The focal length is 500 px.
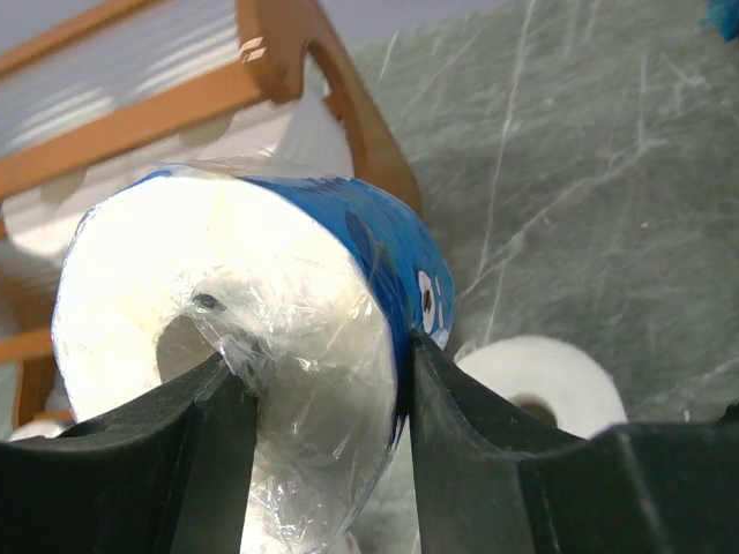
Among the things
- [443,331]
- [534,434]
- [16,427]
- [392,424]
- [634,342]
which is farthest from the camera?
[16,427]

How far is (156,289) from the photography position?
135mm

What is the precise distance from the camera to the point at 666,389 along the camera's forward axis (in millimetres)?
383

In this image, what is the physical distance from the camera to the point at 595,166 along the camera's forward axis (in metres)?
0.450

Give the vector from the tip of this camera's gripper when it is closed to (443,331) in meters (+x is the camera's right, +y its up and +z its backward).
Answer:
(0.040, -0.004, -0.052)

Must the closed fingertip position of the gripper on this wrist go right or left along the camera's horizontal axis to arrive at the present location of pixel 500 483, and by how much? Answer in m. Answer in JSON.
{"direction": "right", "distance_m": 0.024}

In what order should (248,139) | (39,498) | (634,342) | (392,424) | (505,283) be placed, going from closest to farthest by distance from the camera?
1. (39,498)
2. (392,424)
3. (248,139)
4. (634,342)
5. (505,283)

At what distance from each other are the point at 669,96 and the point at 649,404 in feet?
0.882

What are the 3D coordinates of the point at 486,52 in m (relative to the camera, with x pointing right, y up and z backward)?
(0.122, 0.234, -0.522)

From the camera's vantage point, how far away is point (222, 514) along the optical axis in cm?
9.8

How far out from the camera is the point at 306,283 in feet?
0.403

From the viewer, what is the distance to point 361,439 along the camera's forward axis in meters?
0.125

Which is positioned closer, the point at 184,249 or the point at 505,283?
the point at 184,249

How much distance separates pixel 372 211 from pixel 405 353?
4.8 centimetres

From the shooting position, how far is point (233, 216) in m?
0.126

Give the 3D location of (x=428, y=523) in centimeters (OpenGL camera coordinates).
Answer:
(1.2, -4.9, -10.0)

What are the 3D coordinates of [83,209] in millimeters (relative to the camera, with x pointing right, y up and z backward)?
(-163, 39, -279)

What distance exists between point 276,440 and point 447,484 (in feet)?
0.213

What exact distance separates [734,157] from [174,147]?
16.92 inches

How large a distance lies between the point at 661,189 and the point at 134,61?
16.11 inches

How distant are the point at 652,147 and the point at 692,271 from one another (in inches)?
4.53

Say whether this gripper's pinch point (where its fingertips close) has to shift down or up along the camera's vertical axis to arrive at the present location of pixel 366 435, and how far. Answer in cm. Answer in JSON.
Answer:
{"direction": "down", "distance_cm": 2.1}

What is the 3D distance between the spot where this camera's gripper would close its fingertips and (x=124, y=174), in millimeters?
191

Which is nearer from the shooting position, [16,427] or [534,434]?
[534,434]

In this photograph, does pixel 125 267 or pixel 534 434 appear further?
pixel 125 267

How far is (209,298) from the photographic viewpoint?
0.416ft

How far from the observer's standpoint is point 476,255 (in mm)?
464
